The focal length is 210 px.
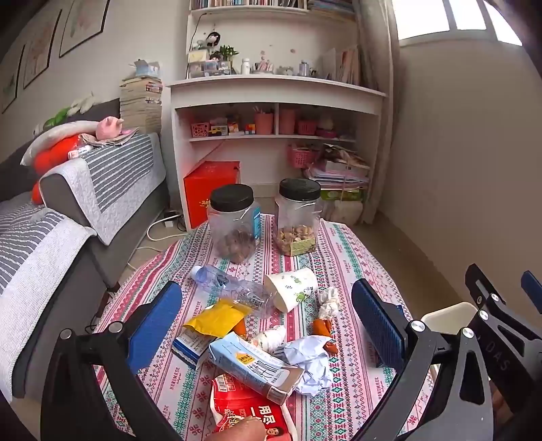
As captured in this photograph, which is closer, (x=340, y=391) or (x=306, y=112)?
(x=340, y=391)

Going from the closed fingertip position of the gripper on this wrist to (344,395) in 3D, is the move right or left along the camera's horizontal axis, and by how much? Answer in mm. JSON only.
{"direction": "right", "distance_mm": 114}

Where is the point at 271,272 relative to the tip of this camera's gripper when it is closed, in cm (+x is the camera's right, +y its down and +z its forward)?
(0.9, 7.2, 32.6)

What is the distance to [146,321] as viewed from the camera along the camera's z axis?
69 mm

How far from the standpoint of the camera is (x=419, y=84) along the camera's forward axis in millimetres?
611

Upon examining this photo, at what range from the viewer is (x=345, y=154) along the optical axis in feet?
3.173

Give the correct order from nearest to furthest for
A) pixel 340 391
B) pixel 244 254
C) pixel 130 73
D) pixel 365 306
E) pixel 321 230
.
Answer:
pixel 365 306 < pixel 340 391 < pixel 244 254 < pixel 321 230 < pixel 130 73

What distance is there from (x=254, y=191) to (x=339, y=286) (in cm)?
108.2

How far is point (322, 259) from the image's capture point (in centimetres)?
48.1

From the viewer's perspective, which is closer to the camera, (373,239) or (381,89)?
(381,89)

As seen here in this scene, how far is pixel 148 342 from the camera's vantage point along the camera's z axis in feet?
0.218

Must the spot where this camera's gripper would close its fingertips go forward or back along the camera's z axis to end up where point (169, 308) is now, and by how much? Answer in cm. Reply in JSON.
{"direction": "back", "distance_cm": 4.1}

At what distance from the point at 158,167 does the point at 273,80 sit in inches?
30.38

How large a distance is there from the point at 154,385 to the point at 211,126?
116.0cm

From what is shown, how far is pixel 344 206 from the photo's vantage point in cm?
102.8

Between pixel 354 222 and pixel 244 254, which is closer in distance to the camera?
pixel 244 254

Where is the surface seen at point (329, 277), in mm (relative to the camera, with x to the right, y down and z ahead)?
(137, 117, 435)

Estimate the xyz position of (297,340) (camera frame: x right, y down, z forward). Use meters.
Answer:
(0.041, 0.157, 0.250)

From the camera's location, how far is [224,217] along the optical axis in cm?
41.9

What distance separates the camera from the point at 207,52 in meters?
0.804

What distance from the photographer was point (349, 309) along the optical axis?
35.6cm

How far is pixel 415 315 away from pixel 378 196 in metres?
0.657

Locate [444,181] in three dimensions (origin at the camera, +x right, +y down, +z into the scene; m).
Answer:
(0.734, -0.176, 0.617)

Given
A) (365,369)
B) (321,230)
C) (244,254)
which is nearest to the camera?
(365,369)

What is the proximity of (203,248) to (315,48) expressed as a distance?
1352 millimetres

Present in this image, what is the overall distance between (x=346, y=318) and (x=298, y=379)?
0.185m

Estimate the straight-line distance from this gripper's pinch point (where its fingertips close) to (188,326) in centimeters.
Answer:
22.0
